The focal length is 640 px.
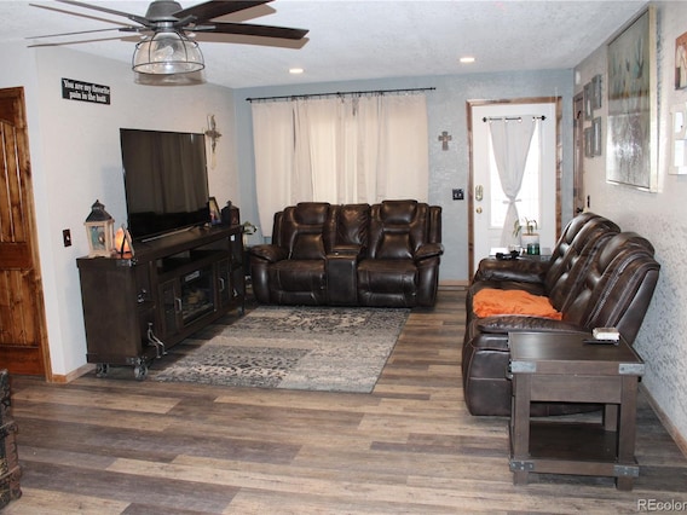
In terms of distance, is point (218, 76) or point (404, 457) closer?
point (404, 457)

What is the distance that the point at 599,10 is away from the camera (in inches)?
159

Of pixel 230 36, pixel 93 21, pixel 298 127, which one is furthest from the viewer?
pixel 298 127

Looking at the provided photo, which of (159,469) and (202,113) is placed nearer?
(159,469)

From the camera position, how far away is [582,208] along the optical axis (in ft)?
20.3

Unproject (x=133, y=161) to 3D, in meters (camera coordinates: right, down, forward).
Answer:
(-1.59, -0.73, 4.82)

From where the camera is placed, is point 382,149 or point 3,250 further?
point 382,149

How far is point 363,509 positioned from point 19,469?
162 centimetres

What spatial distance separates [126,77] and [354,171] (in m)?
2.90

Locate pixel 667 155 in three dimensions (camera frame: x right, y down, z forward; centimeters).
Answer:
(171, -54, 344)

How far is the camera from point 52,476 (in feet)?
10.4

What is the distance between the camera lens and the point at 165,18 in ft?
7.90

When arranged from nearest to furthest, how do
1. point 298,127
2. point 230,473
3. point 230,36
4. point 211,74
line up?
1. point 230,473
2. point 230,36
3. point 211,74
4. point 298,127

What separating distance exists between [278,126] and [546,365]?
5.37 meters

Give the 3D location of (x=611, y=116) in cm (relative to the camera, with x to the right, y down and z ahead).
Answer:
(192, -101, 465)

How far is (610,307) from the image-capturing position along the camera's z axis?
126 inches

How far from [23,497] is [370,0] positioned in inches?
123

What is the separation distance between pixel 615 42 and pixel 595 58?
101 centimetres

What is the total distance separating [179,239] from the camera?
5.21m

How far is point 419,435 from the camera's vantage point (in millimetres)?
3481

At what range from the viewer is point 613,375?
9.01 ft

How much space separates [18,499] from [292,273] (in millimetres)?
3757

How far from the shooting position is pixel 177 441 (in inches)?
139
